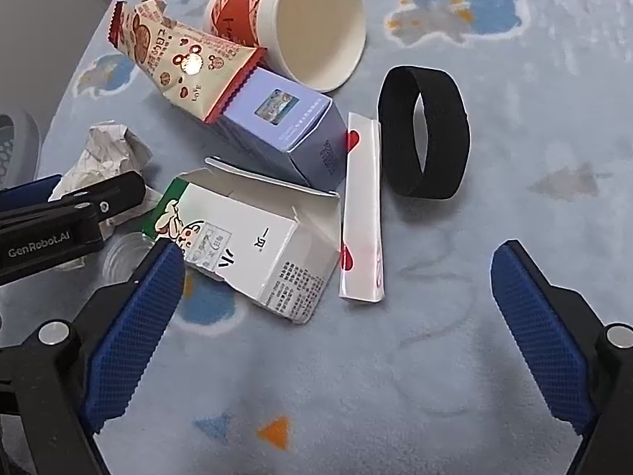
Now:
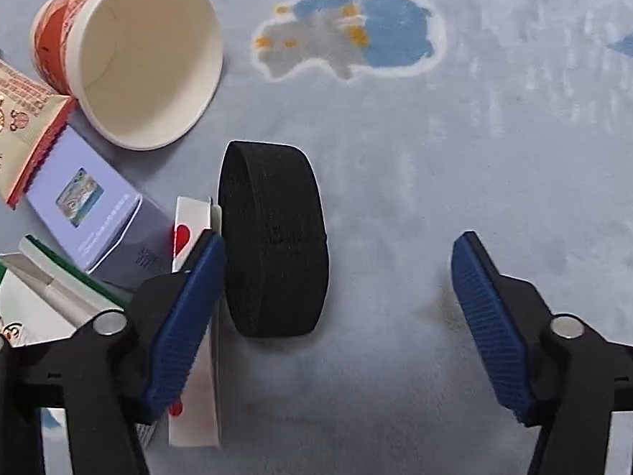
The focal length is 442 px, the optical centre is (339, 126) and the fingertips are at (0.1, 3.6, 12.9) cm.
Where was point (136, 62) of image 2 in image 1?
[308, 27]
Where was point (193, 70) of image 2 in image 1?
[345, 40]
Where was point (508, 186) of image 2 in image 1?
[585, 104]
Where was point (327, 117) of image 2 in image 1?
[450, 67]
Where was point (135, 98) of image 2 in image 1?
[303, 58]
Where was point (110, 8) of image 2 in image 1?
out of view
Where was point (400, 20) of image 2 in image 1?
[495, 3]
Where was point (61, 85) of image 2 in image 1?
[248, 41]
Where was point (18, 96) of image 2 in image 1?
[213, 47]
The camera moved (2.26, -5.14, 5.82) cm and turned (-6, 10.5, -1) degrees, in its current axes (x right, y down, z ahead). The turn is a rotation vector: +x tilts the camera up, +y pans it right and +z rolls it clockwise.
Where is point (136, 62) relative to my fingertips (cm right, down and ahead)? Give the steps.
In image 1: (308, 27)
Lens distortion: noticeable, but triangulation still works here
Corrected for the turn = (308, 27) rotated by (6, -10.5, 1) degrees = (225, -28)
Disparity in y = -28 - 62 = -90 px
Pixels from centre = -28 - 126 = -154 px
Depth = (focal length * move down - pixels from centre * move ahead) / disparity = (442 * (-5.14) - (-154) * 5.82) / (-90) = (-2271.88 - (-896.28)) / (-90) = -1375.6 / (-90) = 15.3 cm
Right of the camera ~ -7.7 cm
Down from the camera ~ -2.4 cm
Offset = (right, down, depth) - fingertips = (-7.7, -2.4, 15.3) - (0.1, 3.6, 12.9) = (-7.8, -6.0, 2.4) cm
Between the fingers? no
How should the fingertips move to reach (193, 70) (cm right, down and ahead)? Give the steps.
In image 1: (345, 40)
Lens distortion: small
Corrected for the turn = (345, 40) rotated by (6, -10.5, 1) degrees = (264, -12)
Disparity in y = -12 - 70 = -82 px
Pixels from centre = -12 - 126 = -138 px
Depth = (focal length * move down - pixels from centre * move ahead) / disparity = (442 * (-5.14) - (-138) * 5.82) / (-82) = (-2271.88 - (-803.16)) / (-82) = -1468.72 / (-82) = 17.9 cm
Right of the camera ~ -6.2 cm
Down from the camera ~ -2.4 cm
Offset = (right, down, depth) - fingertips = (-6.2, -2.4, 17.9) - (0.1, 3.6, 12.9) = (-6.3, -6.0, 5.0) cm
Between the fingers? no
